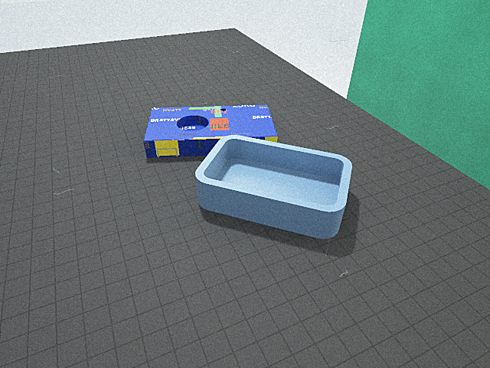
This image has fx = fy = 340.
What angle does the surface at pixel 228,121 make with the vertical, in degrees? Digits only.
90
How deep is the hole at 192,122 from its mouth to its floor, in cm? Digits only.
1
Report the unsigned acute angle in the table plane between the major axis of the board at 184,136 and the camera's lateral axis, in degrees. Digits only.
5
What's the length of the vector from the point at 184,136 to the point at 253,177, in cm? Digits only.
8
